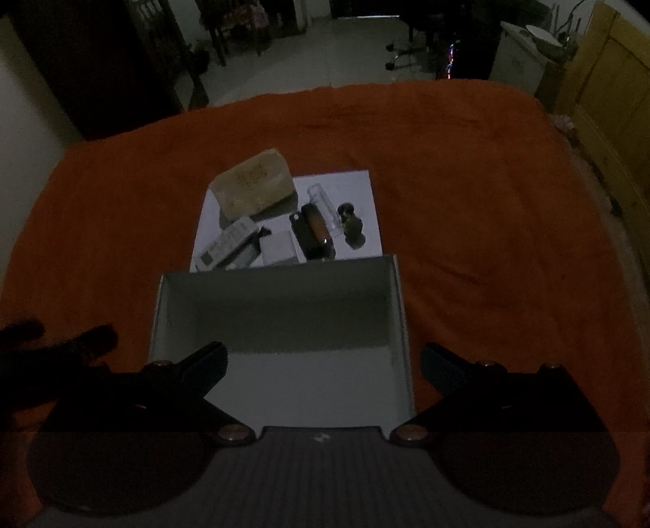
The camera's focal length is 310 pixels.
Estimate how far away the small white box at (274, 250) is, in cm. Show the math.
Physical span ~ 5.8 cm
Opposite edges: (261, 253), (294, 246)
Span in the image = sqrt((294 - 261)**2 + (253 - 246)**2) = 34 px
Distance from the camera = focal length * physical span / span in the image = 310 * 5.8 / 34 = 52.9 cm
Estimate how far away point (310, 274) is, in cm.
43.4
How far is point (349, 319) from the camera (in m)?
0.490
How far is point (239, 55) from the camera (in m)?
2.001
